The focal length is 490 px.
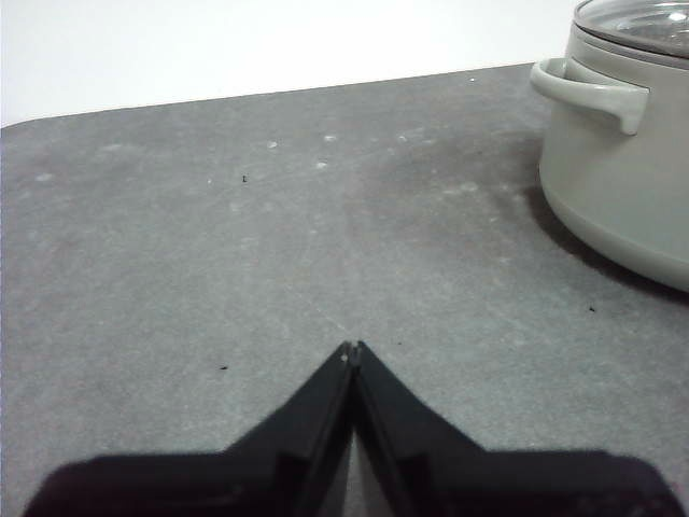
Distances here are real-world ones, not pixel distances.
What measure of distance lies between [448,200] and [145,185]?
11.45 inches

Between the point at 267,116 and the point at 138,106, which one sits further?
the point at 138,106

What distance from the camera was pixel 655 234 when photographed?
10.57 inches

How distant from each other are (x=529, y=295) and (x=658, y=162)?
0.335 ft

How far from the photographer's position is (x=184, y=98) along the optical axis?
0.706m

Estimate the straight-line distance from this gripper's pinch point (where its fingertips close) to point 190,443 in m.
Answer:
0.150

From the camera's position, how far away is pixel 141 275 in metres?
0.354

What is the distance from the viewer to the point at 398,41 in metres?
0.706

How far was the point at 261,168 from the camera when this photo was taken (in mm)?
495

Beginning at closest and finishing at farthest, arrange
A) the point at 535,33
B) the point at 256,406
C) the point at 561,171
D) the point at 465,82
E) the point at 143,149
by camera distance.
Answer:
the point at 256,406
the point at 561,171
the point at 143,149
the point at 465,82
the point at 535,33

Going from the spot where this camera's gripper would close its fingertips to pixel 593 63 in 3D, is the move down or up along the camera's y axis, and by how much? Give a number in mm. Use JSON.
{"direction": "up", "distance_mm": 138}

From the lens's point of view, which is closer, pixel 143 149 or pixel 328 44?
pixel 143 149

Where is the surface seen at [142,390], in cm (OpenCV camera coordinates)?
(-11.3, 7.1, 26.5)

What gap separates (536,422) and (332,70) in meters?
0.609

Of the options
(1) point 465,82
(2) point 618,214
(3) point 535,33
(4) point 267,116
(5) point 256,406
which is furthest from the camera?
(3) point 535,33

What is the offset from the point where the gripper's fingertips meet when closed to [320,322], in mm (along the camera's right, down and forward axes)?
(-21, 9, 177)

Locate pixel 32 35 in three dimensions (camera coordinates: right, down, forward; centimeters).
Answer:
(-41.4, -29.0, 63.2)

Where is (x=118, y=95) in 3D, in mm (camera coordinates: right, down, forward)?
(-328, -230, 690)

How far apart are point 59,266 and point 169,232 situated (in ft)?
0.269

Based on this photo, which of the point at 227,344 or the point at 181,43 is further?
the point at 181,43

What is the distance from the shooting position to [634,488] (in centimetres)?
5.2

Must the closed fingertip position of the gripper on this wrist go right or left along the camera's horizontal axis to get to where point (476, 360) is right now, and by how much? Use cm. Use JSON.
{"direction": "right", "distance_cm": 6.6}

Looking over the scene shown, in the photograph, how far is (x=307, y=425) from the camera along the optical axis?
87 millimetres

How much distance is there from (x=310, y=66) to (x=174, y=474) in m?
0.721

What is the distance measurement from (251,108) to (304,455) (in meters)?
0.642

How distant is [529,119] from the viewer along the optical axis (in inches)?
21.74

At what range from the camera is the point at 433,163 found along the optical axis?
0.476 m
